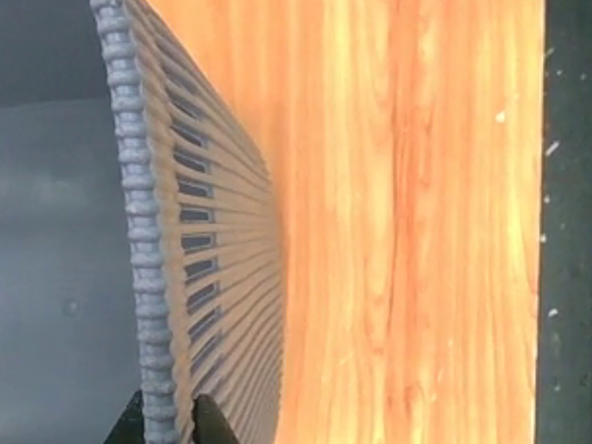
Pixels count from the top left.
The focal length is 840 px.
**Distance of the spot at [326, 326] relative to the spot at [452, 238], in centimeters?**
approximately 7.4 cm

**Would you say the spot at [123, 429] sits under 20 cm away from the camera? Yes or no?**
yes

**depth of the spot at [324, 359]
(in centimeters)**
approximately 42.1 cm

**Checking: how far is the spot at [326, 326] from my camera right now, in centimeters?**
approximately 42.3 cm

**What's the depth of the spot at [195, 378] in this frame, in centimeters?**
approximately 12.3 cm

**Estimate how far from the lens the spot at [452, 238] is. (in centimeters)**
approximately 42.3 cm

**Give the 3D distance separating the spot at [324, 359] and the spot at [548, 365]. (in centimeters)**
approximately 10.6 cm

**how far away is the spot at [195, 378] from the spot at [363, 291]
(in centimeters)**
approximately 30.4 cm

